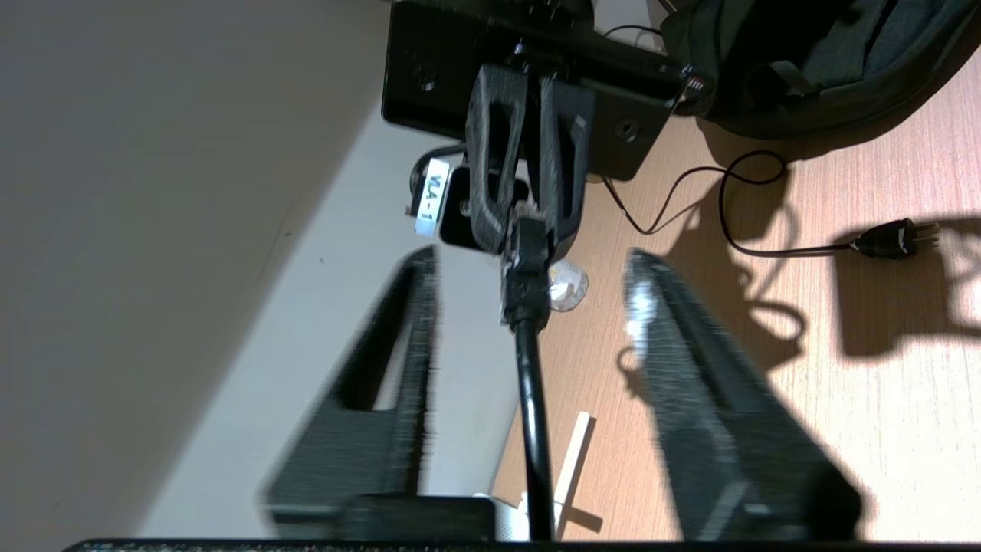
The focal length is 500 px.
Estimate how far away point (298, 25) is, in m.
0.616
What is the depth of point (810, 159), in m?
0.500
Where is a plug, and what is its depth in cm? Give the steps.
Pixel: (887, 242)
Opposite edges: (890, 222), (901, 258)
Size in pixels = √((901 - 890)² + (258 - 222)²) = 38 px
True size ≈ 2.9 cm
Depth = focal length · true size / size in pixels = 500 · 2.9 / 38 = 38.2 cm
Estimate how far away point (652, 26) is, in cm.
68.6
